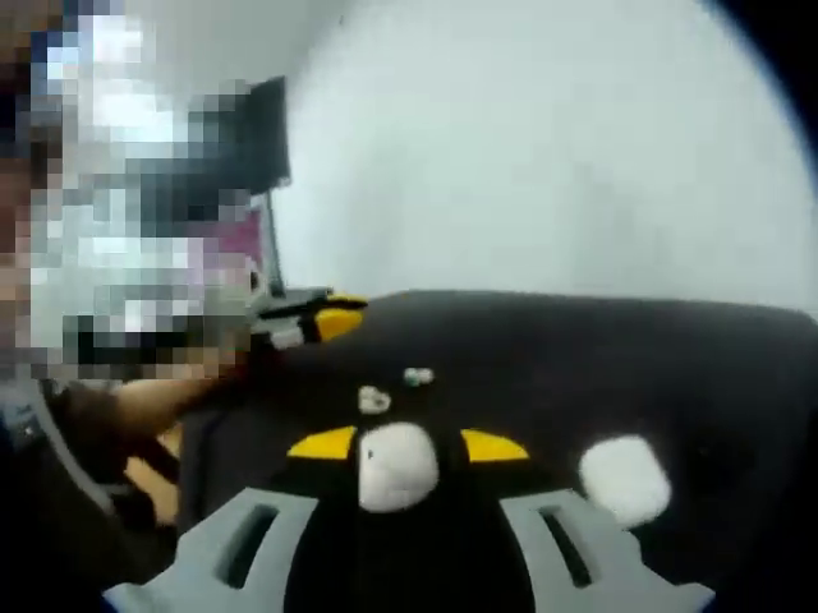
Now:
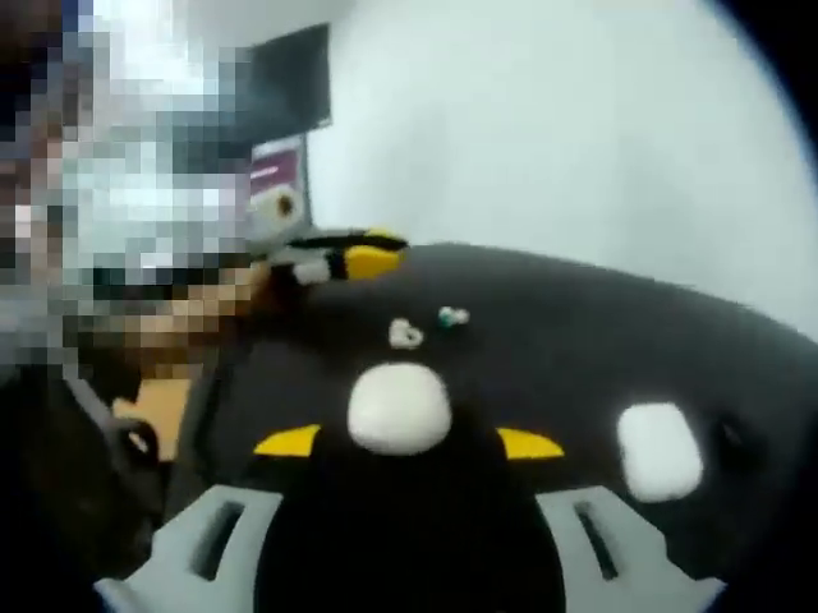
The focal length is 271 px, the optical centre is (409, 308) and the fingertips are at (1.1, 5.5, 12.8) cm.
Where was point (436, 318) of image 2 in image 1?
[402, 380]
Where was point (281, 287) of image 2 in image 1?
[258, 353]
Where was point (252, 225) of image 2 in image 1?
[223, 294]
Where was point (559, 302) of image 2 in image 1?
[519, 344]
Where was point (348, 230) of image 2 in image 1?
[312, 294]
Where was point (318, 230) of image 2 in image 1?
[286, 297]
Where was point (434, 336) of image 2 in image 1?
[401, 398]
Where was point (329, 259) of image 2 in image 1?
[301, 325]
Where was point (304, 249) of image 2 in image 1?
[277, 319]
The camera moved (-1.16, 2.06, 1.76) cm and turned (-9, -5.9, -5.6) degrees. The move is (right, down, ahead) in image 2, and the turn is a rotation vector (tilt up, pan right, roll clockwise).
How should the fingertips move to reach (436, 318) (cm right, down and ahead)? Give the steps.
Same point in image 1: (402, 380)
Lens distortion: too large to triangulate
Estimated depth: about 28.3 cm
Right of the camera = (x - centre x) * depth / focal length = (436 - 409) * 28.3 / 271 = 2.8 cm
Down from the camera = (y - centre y) * depth / focal length = (318 - 308) * 28.3 / 271 = 1.0 cm
From the fingertips = (right, down, depth) - fingertips = (2.8, 1.0, 28.3) - (1.1, 5.5, 12.8) = (1.7, -4.5, 15.5) cm
If I closed now, would that point be between the fingertips? no
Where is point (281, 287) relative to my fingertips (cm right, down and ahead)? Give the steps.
Same point in image 1: (258, 353)
Lens distortion: too large to triangulate
Estimated depth: about 29.9 cm
Right of the camera: about -15.3 cm
Down from the camera: about -2.4 cm
From the fingertips = (right, down, depth) - fingertips = (-15.3, -2.4, 29.9) - (1.1, 5.5, 12.8) = (-16.4, -7.9, 17.1) cm
If I closed now, would that point be between the fingertips? no
